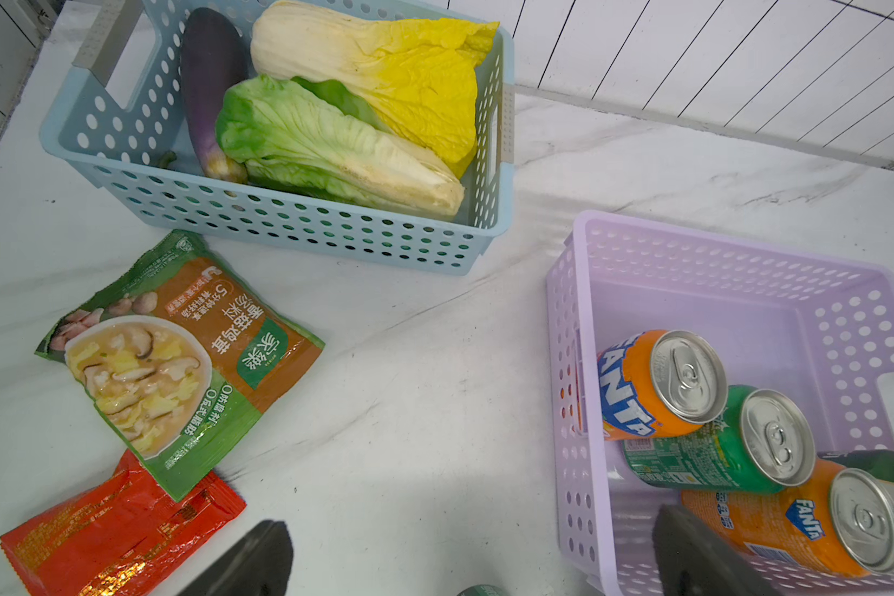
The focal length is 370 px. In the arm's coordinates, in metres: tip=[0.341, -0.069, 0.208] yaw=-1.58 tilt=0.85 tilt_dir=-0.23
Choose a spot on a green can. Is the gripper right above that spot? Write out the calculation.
Green can: pixel (752, 451)
Where the gripper would land: (389, 492)
Offset right in the image ≈ 0.202 m
Offset up in the image ≈ 0.023 m
Image right, in the arm's axes = (cos(yaw), sin(yaw)) = (cos(-1.58), sin(-1.58)) = (-0.009, -1.000)
Image up, in the arm's axes = (-sin(yaw), cos(yaw)) = (1.000, -0.009)
Move = offset right × image right + offset up × image up = 0.202 × (-0.009, -1.000) + 0.023 × (1.000, -0.009) = (0.021, -0.202) m
Target = tip + move = (0.341, -0.069) + (0.021, -0.202) = (0.362, -0.271) m
Length of the move = √(0.021² + (-0.202)²) = 0.203 m
Lined up (within 0.02 m)? 0.203 ≥ 0.02, so no
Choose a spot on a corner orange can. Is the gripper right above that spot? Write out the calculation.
Corner orange can: pixel (662, 374)
Where the gripper would land: (389, 492)
Offset right in the image ≈ 0.148 m
Offset up in the image ≈ 0.064 m
Image right, in the arm's axes = (cos(yaw), sin(yaw)) = (cos(-1.58), sin(-1.58)) = (-0.009, -1.000)
Image up, in the arm's axes = (-sin(yaw), cos(yaw)) = (1.000, -0.009)
Move = offset right × image right + offset up × image up = 0.148 × (-0.009, -1.000) + 0.064 × (1.000, -0.009) = (0.063, -0.149) m
Target = tip + move = (0.341, -0.069) + (0.063, -0.149) = (0.404, -0.218) m
Length of the move = √(0.063² + (-0.149)²) = 0.162 m
Lined up (within 0.02 m)? 0.162 ≥ 0.02, so no
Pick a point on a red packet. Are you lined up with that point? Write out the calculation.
Red packet: pixel (92, 555)
Where the gripper would land: (389, 492)
Offset right in the image ≈ -0.167 m
Offset up in the image ≈ -0.028 m
Image right, in the arm's axes = (cos(yaw), sin(yaw)) = (cos(-1.58), sin(-1.58)) = (-0.009, -1.000)
Image up, in the arm's axes = (-sin(yaw), cos(yaw)) = (1.000, -0.009)
Move = offset right × image right + offset up × image up = -0.167 × (-0.009, -1.000) + (-0.028) × (1.000, -0.009) = (-0.026, 0.167) m
Target = tip + move = (0.341, -0.069) + (-0.026, 0.167) = (0.315, 0.098) m
Length of the move = √((-0.026)² + 0.167²) = 0.169 m
Lined up (within 0.02 m)? 0.169 ≥ 0.02, so no
